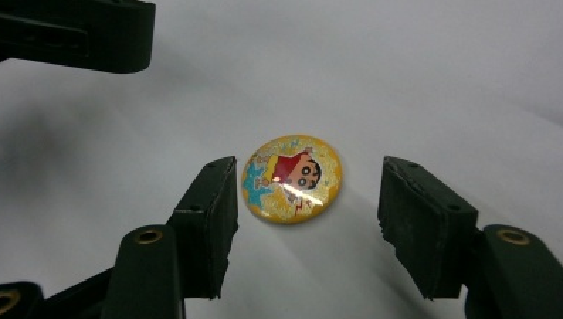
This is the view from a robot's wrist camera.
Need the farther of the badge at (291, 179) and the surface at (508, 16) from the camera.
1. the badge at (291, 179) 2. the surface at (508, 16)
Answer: 2
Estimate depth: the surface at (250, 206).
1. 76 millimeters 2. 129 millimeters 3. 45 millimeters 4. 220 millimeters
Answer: 2
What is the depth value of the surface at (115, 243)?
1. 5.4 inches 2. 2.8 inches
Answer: 1
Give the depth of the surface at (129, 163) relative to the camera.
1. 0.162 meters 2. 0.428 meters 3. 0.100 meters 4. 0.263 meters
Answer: 1
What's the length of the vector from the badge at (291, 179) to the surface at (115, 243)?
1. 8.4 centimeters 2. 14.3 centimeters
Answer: 1
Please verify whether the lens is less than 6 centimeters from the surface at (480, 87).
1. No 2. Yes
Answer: 1
